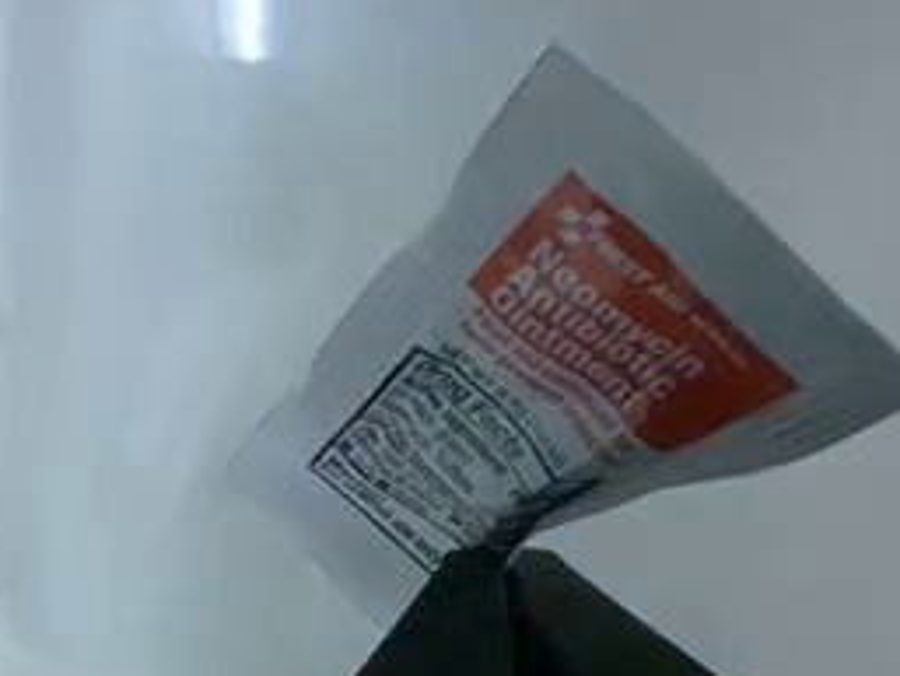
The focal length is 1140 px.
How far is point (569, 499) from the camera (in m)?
0.102
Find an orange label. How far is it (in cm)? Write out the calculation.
Location: (583, 285)
Endpoints: (584, 380), (685, 277)
Size in the image = √((685 − 584)² + (380 − 277)²) = 144 px
Actual size ≈ 1.2 cm
Distance from the camera = focal length × actual size / size in the image = 1140 × 1.2 / 144 = 9.5 cm
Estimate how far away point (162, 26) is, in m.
0.156
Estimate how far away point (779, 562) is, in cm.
18.8
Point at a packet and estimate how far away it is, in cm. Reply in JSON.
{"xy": [600, 352], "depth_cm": 9.4}
